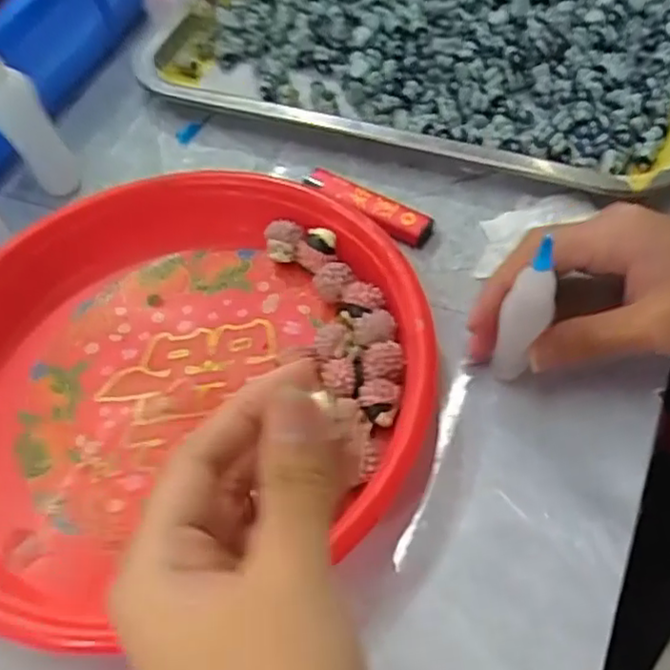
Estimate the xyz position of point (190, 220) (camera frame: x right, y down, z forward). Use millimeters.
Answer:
(-75, -59, 375)

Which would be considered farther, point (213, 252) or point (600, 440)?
point (213, 252)

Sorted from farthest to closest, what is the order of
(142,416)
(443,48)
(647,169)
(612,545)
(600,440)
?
(443,48) → (647,169) → (142,416) → (600,440) → (612,545)

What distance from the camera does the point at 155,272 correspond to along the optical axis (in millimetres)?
373

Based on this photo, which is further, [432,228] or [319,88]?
[319,88]

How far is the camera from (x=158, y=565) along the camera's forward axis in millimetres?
159

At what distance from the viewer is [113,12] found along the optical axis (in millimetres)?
493

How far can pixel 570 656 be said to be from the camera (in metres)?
0.223

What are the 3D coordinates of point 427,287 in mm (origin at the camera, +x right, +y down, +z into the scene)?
(50, -24, 339)

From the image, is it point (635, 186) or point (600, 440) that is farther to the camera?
point (635, 186)

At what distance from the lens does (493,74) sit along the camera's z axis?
1.337 feet

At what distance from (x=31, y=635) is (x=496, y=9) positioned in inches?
17.11

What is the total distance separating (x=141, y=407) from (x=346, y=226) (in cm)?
13.4

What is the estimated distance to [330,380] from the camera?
29.2 cm

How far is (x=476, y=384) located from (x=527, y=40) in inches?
9.54

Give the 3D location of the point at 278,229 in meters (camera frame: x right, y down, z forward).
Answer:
(-0.027, -0.053, 0.351)

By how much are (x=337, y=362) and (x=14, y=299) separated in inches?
6.85

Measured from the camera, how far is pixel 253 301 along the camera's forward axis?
1.146ft

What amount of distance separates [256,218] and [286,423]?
0.213 metres

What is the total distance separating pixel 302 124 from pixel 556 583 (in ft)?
0.969

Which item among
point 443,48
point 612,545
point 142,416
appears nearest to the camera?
point 612,545

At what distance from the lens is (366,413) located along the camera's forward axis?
0.937 ft

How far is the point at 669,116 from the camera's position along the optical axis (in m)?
0.366
